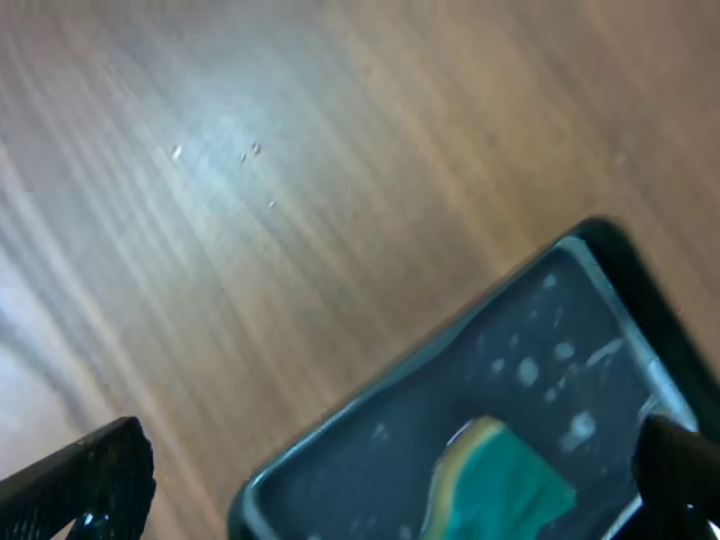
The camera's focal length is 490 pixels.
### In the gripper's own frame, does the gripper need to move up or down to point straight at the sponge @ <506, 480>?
You'd move down.

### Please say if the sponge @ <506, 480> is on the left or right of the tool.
Looks like right.

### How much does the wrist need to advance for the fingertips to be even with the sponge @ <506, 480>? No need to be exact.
12 cm more.

